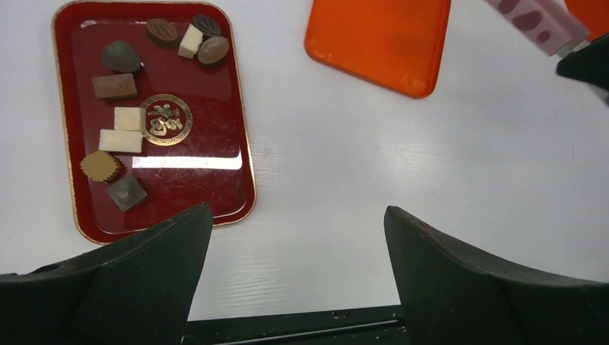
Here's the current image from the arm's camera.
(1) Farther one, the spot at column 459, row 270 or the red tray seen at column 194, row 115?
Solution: the red tray seen at column 194, row 115
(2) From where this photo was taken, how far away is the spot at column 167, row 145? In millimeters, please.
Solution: 325 mm
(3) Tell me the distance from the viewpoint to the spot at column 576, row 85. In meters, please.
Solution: 0.502 m
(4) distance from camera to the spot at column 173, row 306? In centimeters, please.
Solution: 10.8 cm
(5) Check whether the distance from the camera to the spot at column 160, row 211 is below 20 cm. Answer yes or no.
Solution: no
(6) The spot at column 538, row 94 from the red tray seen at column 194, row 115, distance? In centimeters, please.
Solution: 50.4 cm
